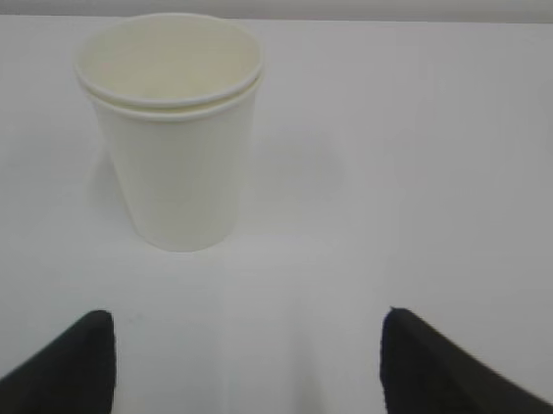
Give the two-axis move, ignoring depth, that centers the gripper on the cup located at (x=175, y=127). Answer: 1.0 inches to the left / 1.6 inches up
Given the gripper's current pointing direction, how far ahead of the fingertips is the cup located at (x=175, y=127)? Answer: roughly 2.7 inches
